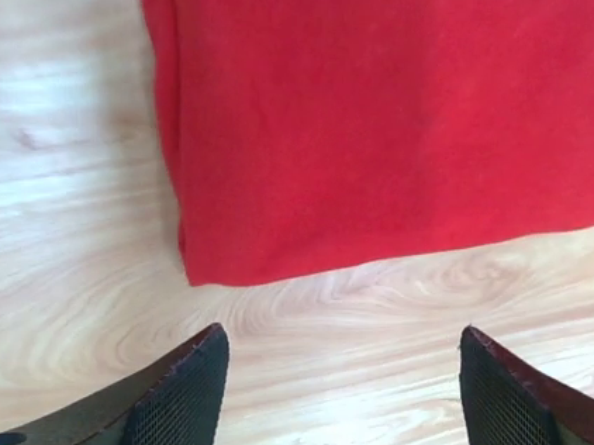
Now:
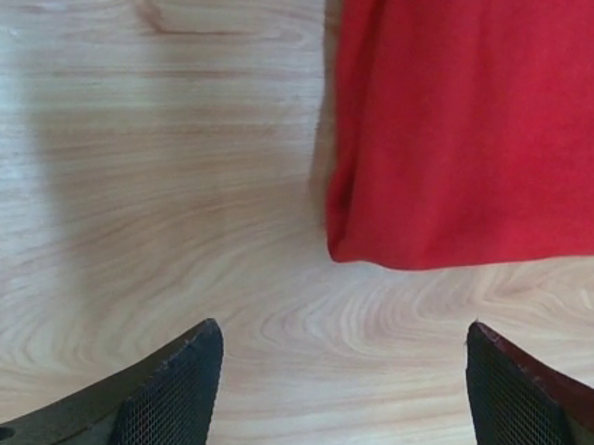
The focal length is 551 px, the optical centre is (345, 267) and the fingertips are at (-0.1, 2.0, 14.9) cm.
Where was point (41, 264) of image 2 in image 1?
out of view
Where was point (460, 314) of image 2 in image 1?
[313, 312]
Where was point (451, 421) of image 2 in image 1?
[330, 396]
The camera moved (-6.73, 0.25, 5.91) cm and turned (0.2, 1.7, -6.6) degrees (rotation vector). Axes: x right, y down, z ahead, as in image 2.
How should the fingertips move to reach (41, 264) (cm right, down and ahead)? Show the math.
Match in image 1: out of view, so can't triangulate
Depth by eye ≈ 14.7 cm
Right of the camera = (x - centre x) * depth / focal length = (41 - 345) * 14.7 / 551 = -8.1 cm
Down from the camera = (y - centre y) * depth / focal length = (264 - 267) * 14.7 / 551 = -0.1 cm
Offset = (right, down, depth) - fingertips = (-8.1, -0.1, 14.7) - (-0.1, 2.0, 14.9) = (-8.0, -2.1, -0.2) cm
Would the fingertips close on that exact spot? no
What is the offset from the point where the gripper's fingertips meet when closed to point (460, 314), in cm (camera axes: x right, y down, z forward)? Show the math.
Match in image 1: (313, 312)
Lens distortion: small
Without the rotation = (313, 312) rotated by (-0.2, -1.7, 6.6) degrees = (291, 309)
Parallax in x = 291 - 460 = -169 px
Pixels from centre = 291 - 345 = -54 px
Depth = (focal length * move right - pixels from centre * move ahead) / parallax = (551 * (-6.73) - (-54) * 5.91) / (-169) = (-3708.23 - (-319.14)) / (-169) = -3389.09 / (-169) = 20.1 cm
Right of the camera = (x - centre x) * depth / focal length = (460 - 345) * 20.1 / 551 = 4.2 cm
Down from the camera = (y - centre y) * depth / focal length = (314 - 267) * 20.1 / 551 = 1.7 cm
Offset = (right, down, depth) - fingertips = (4.2, 1.7, 20.1) - (-0.1, 2.0, 14.9) = (4.3, -0.3, 5.2) cm
Would the fingertips close on that exact spot? no
